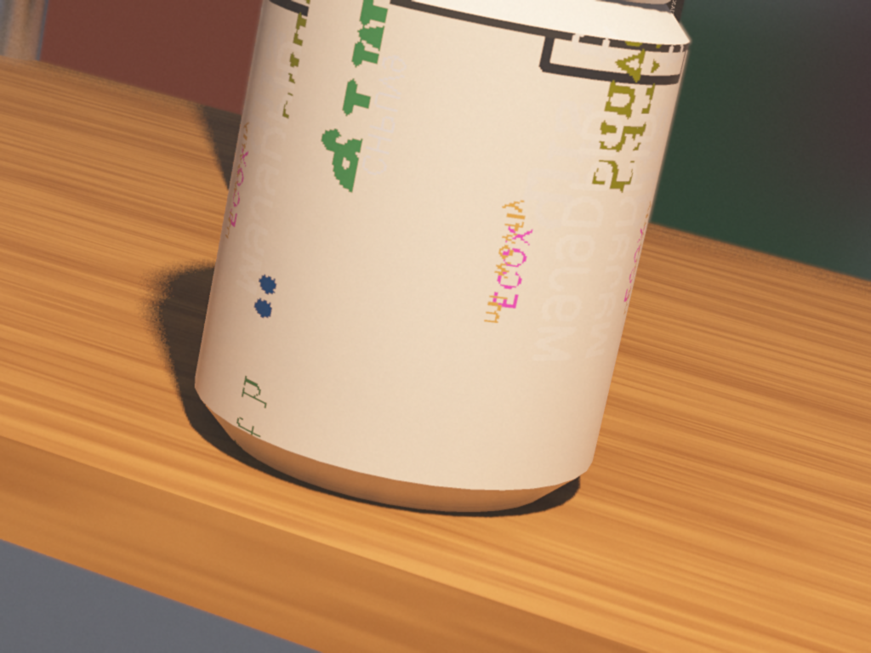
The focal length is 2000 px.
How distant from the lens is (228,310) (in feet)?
0.995

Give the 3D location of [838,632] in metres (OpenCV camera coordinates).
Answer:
(0.057, 0.044, 0.285)

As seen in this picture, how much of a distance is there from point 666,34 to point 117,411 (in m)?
0.103

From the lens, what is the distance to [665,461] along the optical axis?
1.149 feet

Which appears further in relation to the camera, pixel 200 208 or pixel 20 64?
pixel 20 64

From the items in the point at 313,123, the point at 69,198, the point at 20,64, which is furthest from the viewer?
the point at 20,64

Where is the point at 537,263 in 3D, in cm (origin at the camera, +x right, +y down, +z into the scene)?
(1.5, -0.9, 28.8)

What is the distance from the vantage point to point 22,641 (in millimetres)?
2780

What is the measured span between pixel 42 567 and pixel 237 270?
2824mm

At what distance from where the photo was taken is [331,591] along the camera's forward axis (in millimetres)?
279

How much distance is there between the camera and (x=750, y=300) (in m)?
0.501

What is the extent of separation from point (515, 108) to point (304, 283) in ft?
0.132

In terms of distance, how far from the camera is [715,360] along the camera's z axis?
431mm

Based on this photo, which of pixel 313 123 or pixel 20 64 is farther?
pixel 20 64

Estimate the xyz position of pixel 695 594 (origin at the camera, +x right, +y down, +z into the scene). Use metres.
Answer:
(0.037, 0.039, 0.288)

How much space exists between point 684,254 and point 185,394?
0.788 feet

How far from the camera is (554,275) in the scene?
0.951 feet

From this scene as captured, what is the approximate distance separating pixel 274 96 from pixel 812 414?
0.514 ft

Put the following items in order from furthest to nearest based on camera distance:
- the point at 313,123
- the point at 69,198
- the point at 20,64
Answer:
the point at 20,64 → the point at 69,198 → the point at 313,123

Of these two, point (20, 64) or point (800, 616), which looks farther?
point (20, 64)

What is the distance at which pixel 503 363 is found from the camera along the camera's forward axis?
11.44 inches

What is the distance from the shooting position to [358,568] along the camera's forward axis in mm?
277

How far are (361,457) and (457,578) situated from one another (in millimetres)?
26
